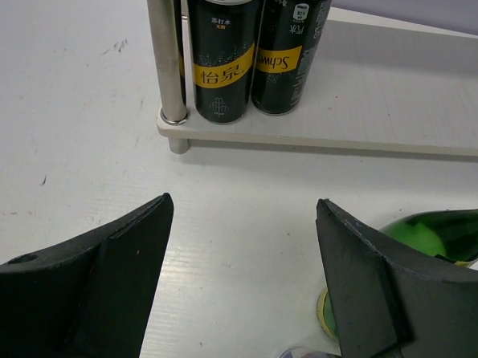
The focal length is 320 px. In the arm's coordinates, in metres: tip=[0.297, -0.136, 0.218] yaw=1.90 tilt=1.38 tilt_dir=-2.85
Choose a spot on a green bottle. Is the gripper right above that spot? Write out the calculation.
Green bottle: at (450, 233)
Going straight down, the gripper lands at: (213, 275)
Offset right in the picture ≈ 0.170 m
Offset up in the picture ≈ 0.016 m
Picture right, in the arm's axes = (cos(yaw), sin(yaw)) = (cos(1.90), sin(1.90)) = (-0.323, 0.946)
Picture up, in the arm's axes = (-sin(yaw), cos(yaw)) = (-0.946, -0.323)
Move = offset right * picture right + offset up * picture up = 0.170 * (-0.323, 0.946) + 0.016 * (-0.946, -0.323) = (-0.070, 0.156) m
New position = tip + move = (0.297, -0.136) + (-0.070, 0.156) = (0.227, 0.020) m
Distance to move = sqrt((-0.070)^2 + 0.156^2) = 0.171 m
Lined up (within 0.02 m)? 0.171 >= 0.02, so no
